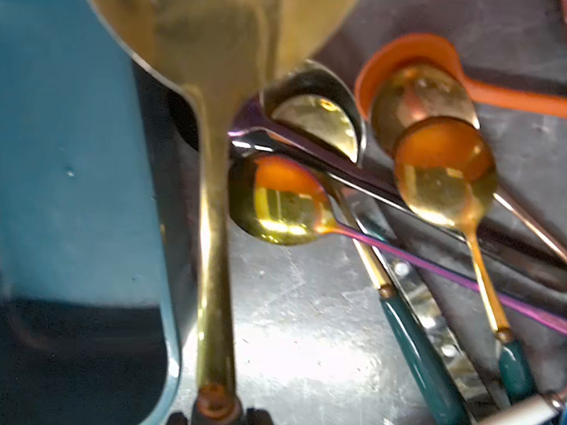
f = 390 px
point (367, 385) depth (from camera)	0.23 m
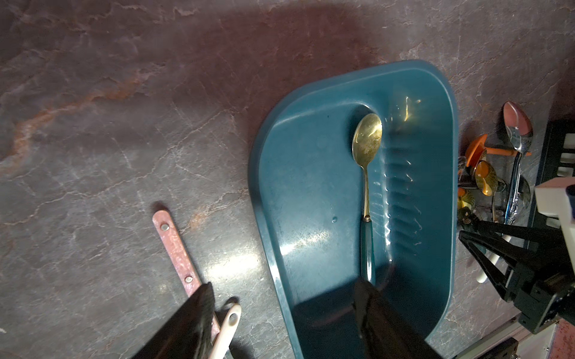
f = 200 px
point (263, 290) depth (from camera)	0.20 m
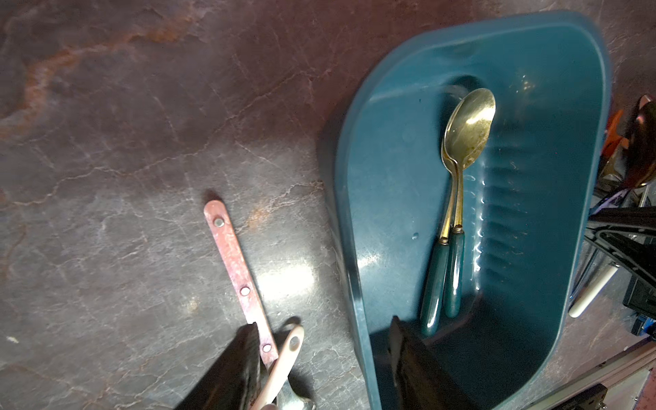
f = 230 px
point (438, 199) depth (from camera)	0.19 m
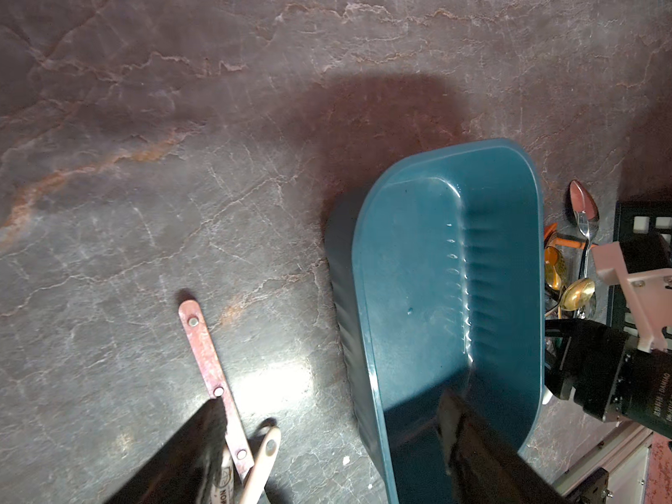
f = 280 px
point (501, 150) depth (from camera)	0.19 m
